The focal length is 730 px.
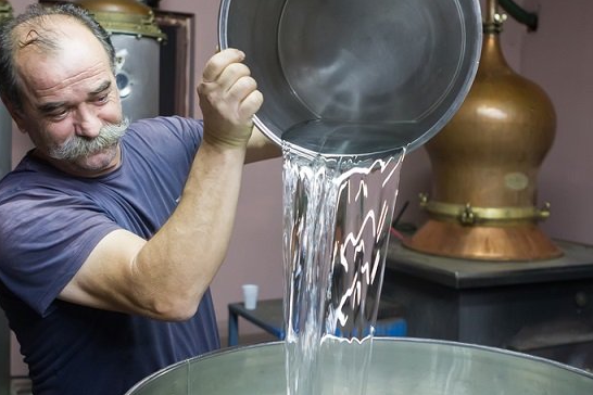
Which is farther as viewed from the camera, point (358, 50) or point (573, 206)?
point (573, 206)

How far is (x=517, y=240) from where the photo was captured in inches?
76.1

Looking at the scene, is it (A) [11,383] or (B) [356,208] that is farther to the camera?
(A) [11,383]

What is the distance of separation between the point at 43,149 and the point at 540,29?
2.36m

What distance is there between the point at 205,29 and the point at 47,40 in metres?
1.42

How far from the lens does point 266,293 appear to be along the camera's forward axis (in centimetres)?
265

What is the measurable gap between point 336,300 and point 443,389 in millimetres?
225

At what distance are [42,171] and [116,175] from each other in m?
0.11

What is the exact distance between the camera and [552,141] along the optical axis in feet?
6.60

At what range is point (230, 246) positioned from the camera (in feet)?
8.28

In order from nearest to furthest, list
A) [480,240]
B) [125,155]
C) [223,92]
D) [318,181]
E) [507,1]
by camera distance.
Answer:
[223,92] → [318,181] → [125,155] → [480,240] → [507,1]

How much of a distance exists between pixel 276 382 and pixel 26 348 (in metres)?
0.43

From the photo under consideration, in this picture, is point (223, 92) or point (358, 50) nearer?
point (223, 92)

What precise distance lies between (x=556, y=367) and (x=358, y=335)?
26 cm

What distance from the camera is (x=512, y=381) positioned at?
2.87 feet

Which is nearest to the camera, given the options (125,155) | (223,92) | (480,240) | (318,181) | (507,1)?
(223,92)

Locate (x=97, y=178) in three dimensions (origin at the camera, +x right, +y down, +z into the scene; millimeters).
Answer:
(-319, -31, 1170)

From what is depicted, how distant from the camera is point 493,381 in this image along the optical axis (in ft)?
2.92

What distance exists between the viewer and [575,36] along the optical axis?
277 cm

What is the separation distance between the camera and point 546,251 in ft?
6.41

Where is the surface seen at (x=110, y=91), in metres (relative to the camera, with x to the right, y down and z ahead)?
(-0.29, -0.17, 1.14)

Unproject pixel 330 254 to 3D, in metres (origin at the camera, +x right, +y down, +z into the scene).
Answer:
(0.05, 0.09, 1.09)

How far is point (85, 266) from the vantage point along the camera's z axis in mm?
959
